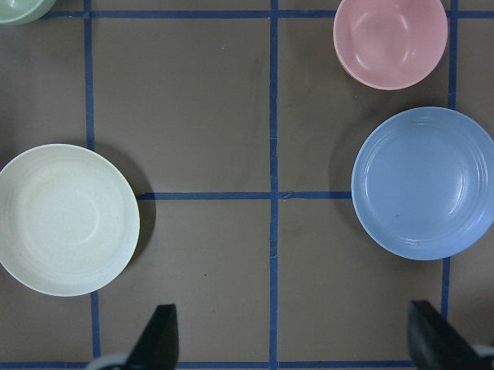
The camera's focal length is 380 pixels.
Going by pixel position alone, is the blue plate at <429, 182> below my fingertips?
No.
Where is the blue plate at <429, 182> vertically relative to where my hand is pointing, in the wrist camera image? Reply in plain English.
Approximately 8 millimeters up.
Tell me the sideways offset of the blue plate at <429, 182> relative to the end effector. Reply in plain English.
213 millimeters right or so.
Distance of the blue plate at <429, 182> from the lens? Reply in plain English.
511 millimeters.
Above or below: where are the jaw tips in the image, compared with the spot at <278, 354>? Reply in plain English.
The jaw tips appear above the spot at <278, 354> in the image.
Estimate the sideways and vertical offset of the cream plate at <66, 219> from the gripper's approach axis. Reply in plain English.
You'd move 276 millimeters left and 41 millimeters down.
